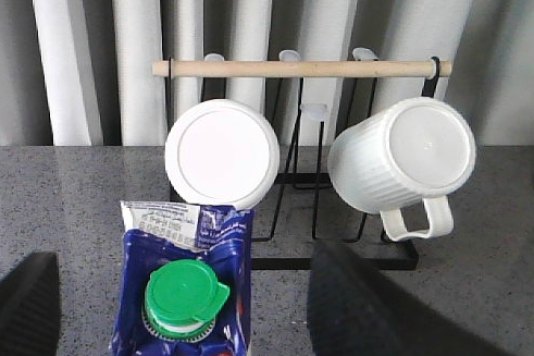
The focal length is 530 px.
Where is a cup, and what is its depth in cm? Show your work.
Pixel: (407, 157)
Edge pixels: (350, 205), (474, 141)
Span in pixels = √((474 - 350)² + (205 - 141)²) = 140 px
True span ≈ 10.9 cm
Distance from the camera = focal length × true span / span in pixels = 530 × 10.9 / 140 = 41.3 cm
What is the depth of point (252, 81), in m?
0.586
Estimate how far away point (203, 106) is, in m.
0.403
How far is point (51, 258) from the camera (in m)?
0.105
